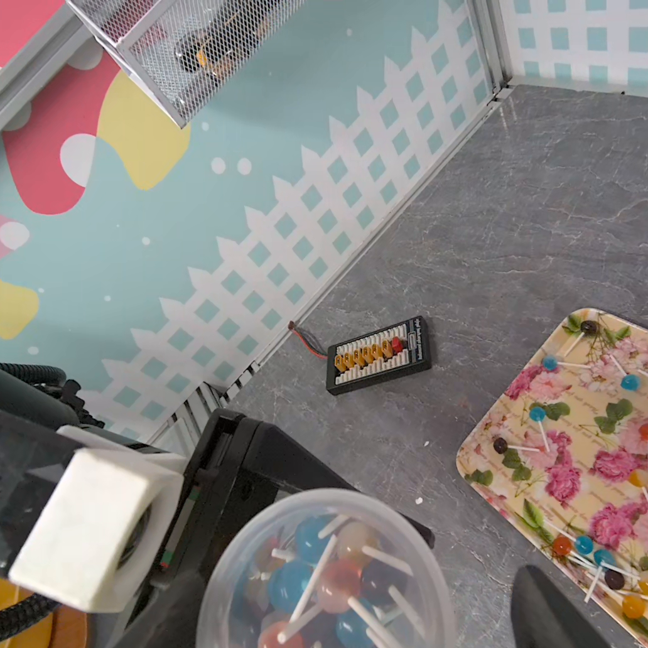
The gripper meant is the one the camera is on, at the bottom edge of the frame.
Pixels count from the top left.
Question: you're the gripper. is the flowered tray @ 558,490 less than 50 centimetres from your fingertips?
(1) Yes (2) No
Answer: (1)

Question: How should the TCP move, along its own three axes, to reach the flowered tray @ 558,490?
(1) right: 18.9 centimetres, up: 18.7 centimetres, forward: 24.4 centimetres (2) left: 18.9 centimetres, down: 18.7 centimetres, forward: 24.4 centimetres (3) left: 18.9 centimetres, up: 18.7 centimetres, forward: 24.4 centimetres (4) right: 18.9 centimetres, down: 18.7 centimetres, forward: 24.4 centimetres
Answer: (4)

